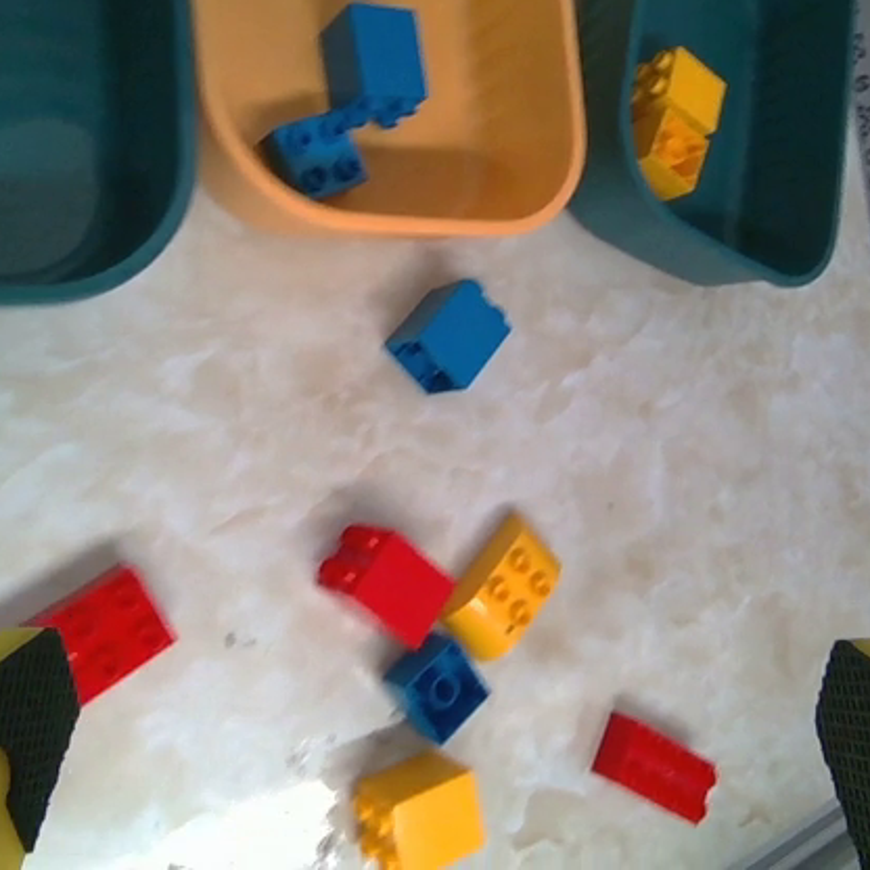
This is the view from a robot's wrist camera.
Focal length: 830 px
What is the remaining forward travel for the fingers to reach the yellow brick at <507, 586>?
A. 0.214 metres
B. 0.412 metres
A. 0.214 metres
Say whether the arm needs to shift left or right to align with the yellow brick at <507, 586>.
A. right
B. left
A. right
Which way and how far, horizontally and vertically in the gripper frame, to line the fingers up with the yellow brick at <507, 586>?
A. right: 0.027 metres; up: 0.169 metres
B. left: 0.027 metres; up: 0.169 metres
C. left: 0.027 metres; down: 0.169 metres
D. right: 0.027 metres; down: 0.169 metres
D. right: 0.027 metres; down: 0.169 metres
